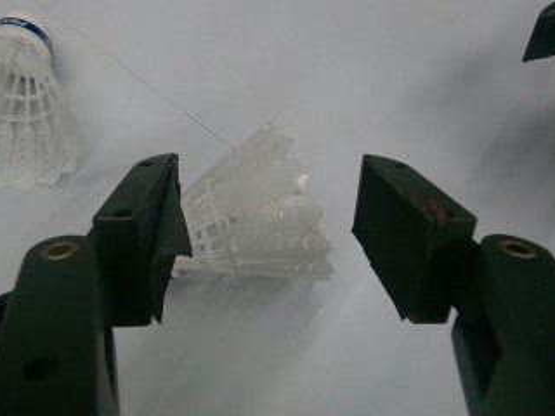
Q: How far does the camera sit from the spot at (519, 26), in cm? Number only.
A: 25.8
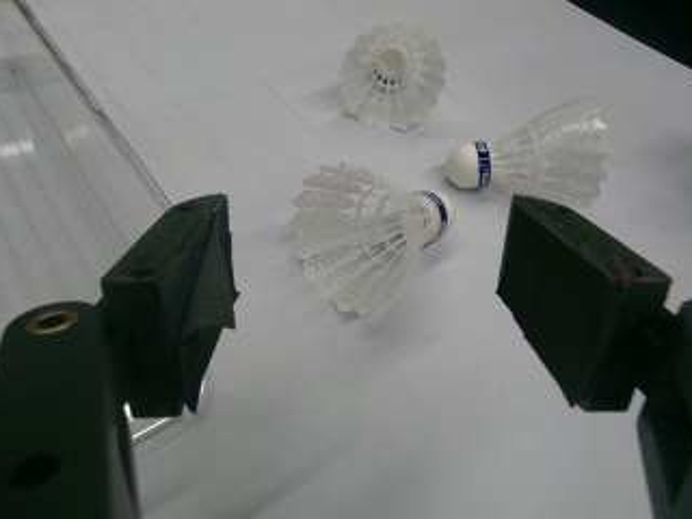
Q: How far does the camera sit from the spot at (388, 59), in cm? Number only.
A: 28.7
